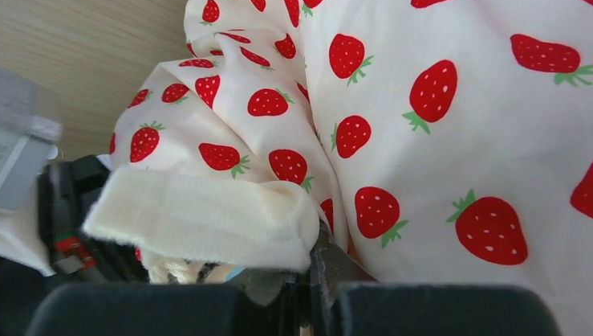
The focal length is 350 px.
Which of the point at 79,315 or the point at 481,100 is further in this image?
the point at 481,100

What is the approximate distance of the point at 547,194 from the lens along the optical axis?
3.36 inches

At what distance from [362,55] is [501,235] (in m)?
0.083

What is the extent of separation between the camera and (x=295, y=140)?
0.144 m

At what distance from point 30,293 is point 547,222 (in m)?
0.204

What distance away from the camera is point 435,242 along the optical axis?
105 millimetres

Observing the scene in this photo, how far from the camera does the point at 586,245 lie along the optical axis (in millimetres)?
79

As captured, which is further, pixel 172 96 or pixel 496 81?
pixel 172 96

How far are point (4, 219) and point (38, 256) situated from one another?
19mm

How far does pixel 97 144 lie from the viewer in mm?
274

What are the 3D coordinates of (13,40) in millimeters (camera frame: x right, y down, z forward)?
(-180, -81, 227)

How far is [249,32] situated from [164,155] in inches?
3.98

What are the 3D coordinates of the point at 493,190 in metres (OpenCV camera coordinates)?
(0.055, 0.006, 0.094)

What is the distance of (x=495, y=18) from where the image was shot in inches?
4.13

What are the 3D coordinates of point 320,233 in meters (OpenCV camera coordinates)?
(0.008, 0.021, 0.112)

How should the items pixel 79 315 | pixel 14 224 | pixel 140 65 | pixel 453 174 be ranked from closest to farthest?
pixel 79 315 → pixel 453 174 → pixel 14 224 → pixel 140 65

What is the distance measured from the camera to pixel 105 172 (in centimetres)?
18.5

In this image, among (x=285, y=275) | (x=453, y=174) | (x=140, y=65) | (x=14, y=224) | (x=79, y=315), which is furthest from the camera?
(x=140, y=65)

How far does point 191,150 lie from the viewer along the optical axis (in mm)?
155

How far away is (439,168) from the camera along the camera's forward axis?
0.346ft

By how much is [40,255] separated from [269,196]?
10.7 centimetres

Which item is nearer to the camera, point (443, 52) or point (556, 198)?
point (556, 198)

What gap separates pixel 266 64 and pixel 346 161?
0.078 metres
